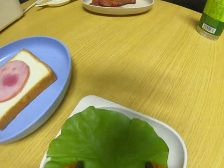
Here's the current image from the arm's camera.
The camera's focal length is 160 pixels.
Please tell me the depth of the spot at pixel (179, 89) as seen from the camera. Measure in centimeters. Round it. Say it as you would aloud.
Twenty-two centimetres
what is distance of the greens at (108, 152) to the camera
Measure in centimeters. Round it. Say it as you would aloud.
Fourteen centimetres
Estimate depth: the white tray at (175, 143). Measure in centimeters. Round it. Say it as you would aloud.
Sixteen centimetres
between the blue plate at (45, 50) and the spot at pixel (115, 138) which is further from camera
The blue plate at (45, 50)
